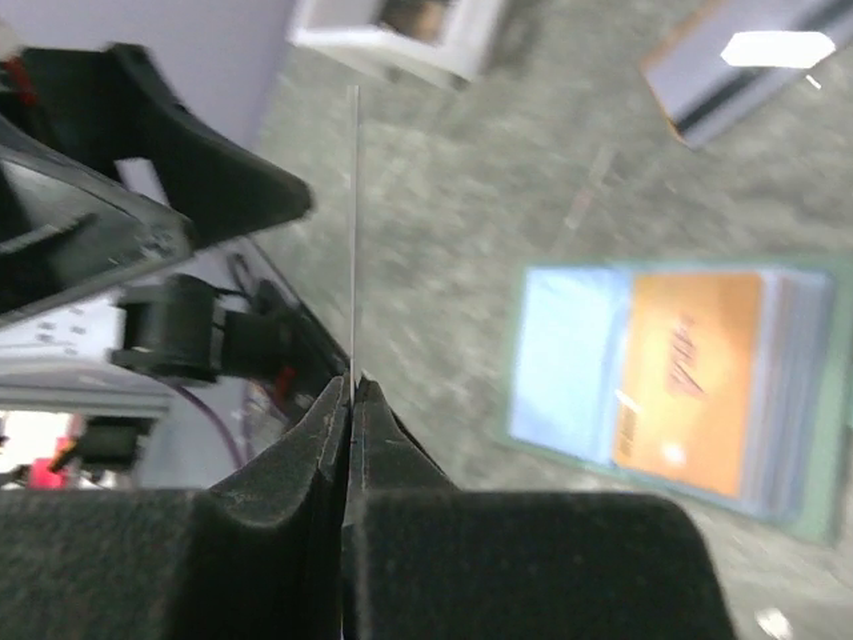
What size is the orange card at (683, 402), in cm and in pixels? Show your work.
Real span ≈ 8.5 cm
Edges: (674, 480), (700, 274)
Apparent span = sqrt((700 - 674)^2 + (480 - 274)^2) = 208 px
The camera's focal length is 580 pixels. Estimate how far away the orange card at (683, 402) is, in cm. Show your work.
Distance = focal length * real span / apparent span = 580 * 8.5 / 208 = 23.7 cm
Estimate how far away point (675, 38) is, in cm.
27.9
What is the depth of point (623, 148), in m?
0.294
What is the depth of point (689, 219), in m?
0.261
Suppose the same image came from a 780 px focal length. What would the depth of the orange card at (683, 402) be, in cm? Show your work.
Distance = focal length * real span / apparent span = 780 * 8.5 / 208 = 31.9 cm
